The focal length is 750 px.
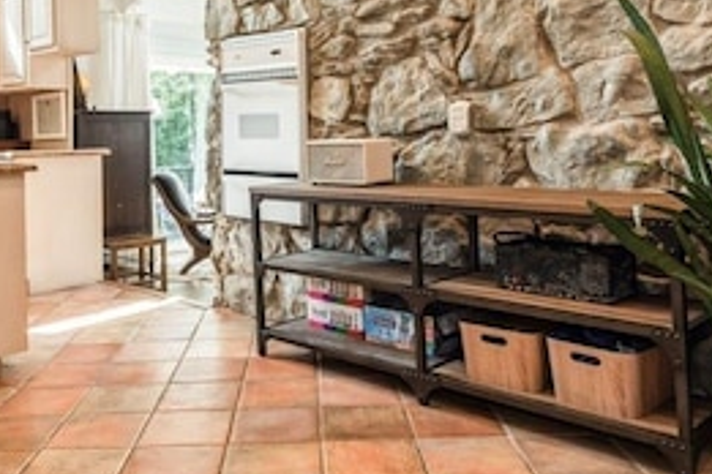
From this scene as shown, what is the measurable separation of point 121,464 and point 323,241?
1618mm

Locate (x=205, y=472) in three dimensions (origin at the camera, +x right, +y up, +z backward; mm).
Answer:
(-456, -680, -2278)

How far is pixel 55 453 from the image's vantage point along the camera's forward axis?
236 cm

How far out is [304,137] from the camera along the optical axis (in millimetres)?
3655

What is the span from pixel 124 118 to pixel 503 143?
333 cm

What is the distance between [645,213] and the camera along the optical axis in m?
2.29

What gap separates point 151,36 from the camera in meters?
6.26

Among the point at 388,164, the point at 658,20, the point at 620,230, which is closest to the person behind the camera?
the point at 620,230

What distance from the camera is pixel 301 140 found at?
12.0ft

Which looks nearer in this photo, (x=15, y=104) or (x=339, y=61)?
(x=339, y=61)

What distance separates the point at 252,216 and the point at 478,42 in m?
1.30

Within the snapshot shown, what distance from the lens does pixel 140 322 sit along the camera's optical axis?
12.8 feet

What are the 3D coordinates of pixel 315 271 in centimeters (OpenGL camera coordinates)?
(-19, -13, -315)

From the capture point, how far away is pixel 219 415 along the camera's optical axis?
272 cm

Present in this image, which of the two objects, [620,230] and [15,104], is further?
[15,104]

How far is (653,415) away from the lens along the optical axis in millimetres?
2454

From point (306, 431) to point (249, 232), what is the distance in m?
1.55

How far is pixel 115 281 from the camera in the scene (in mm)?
5004

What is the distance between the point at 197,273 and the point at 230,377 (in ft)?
8.35

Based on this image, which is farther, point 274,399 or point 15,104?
point 15,104

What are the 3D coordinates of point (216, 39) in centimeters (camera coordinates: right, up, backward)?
(-79, 112, -405)

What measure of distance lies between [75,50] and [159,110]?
82.8 inches

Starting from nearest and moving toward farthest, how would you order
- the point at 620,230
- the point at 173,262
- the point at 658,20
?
the point at 620,230 → the point at 658,20 → the point at 173,262
